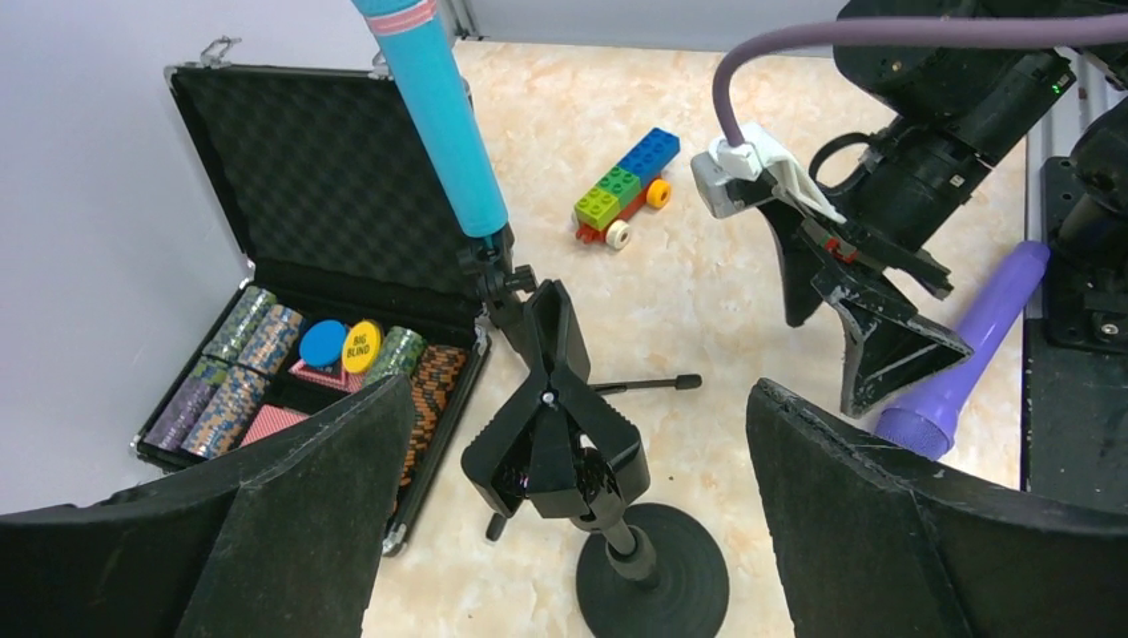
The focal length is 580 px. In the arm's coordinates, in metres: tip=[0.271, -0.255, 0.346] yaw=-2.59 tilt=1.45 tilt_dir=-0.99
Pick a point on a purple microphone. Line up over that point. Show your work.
Purple microphone: pixel (918, 424)
Spot straight below the gripper: (588, 419)
Gap right in the picture ≈ 0.175 m
Gap up in the picture ≈ 0.091 m
Picture right, in the arm's axes = (cos(yaw), sin(yaw)) = (cos(-2.59), sin(-2.59)) = (-0.852, -0.524)
Picture up, in the arm's axes = (-sin(yaw), cos(yaw)) = (0.524, -0.852)
Move = gap right × picture right + gap up × picture up = 0.175 × (-0.852, -0.524) + 0.091 × (0.524, -0.852) = (-0.101, -0.169) m
Goal = tip + move = (0.271, -0.255) + (-0.101, -0.169) = (0.170, -0.424) m
Distance to move = √((-0.101)² + (-0.169)²) = 0.197 m
Already lined up (within 0.02 m)? 0.197 ≥ 0.02, so no
